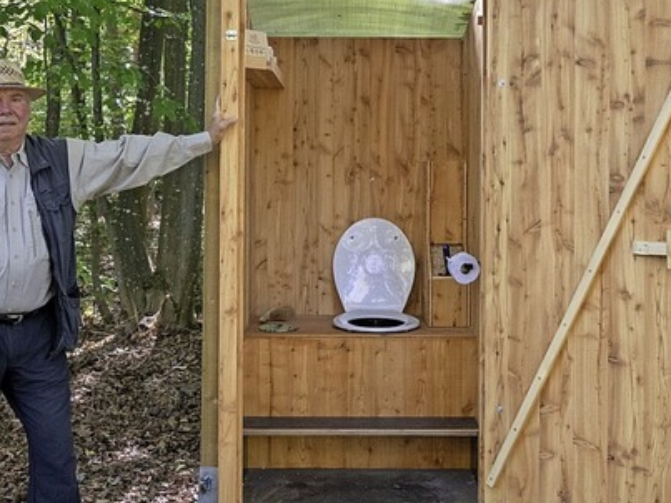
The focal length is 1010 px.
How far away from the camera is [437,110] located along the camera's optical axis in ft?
17.2

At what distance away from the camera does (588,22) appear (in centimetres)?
372

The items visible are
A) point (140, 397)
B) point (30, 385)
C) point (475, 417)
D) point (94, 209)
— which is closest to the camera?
point (30, 385)

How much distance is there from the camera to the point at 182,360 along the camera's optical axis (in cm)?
716

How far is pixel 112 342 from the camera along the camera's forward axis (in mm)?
7965

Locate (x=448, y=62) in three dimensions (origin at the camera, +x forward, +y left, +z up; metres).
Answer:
(5.22, -0.58, 0.97)

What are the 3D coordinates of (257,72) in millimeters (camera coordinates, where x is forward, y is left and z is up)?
(4536, 353, 808)

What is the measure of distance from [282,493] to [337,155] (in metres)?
1.82

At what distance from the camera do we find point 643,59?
363cm

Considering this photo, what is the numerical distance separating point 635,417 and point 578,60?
1.31 m

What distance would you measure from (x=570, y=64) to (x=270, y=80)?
1592mm

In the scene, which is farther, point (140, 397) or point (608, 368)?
point (140, 397)

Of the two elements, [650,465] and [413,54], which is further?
[413,54]

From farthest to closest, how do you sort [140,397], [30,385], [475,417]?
1. [140,397]
2. [475,417]
3. [30,385]

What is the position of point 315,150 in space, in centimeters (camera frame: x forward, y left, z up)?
(526, 10, 53)

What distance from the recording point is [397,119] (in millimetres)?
5246

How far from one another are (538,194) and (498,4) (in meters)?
0.73

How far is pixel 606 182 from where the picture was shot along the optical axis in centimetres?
370

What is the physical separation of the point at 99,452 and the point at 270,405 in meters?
1.35

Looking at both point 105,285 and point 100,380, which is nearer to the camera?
point 100,380

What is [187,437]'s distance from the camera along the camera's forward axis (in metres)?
5.70

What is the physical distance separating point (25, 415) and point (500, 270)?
1823 mm

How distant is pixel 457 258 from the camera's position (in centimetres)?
450
